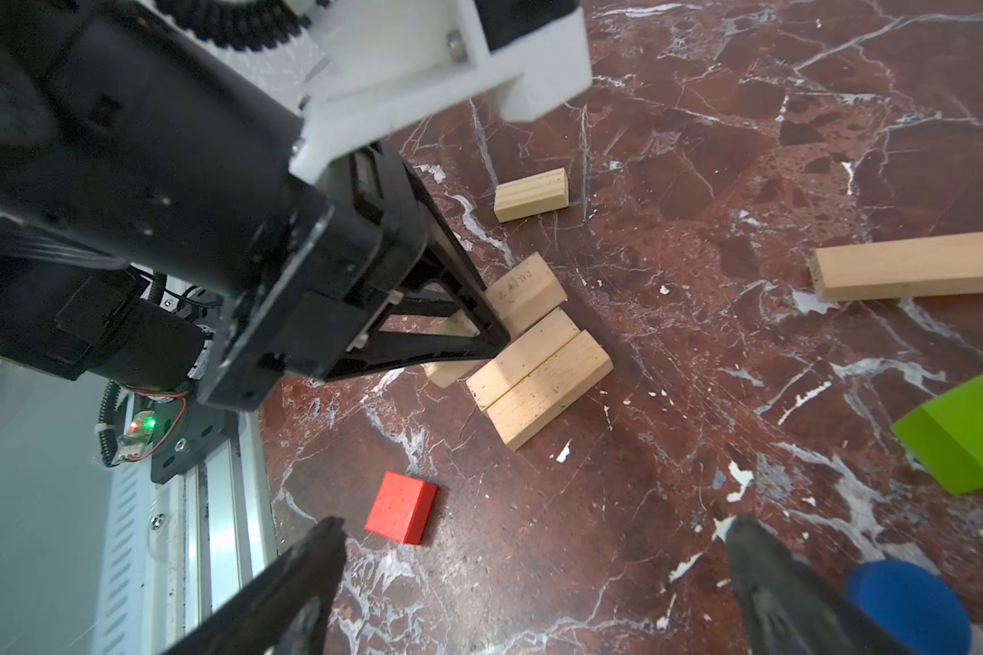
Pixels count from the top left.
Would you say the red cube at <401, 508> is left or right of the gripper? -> Left.
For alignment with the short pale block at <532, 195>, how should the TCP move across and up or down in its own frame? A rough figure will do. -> Right 4 mm; up 30 mm.
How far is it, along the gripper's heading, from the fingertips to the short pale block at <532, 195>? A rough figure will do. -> Approx. 257 mm.
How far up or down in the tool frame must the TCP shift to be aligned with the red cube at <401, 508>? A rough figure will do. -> Down 100 mm.
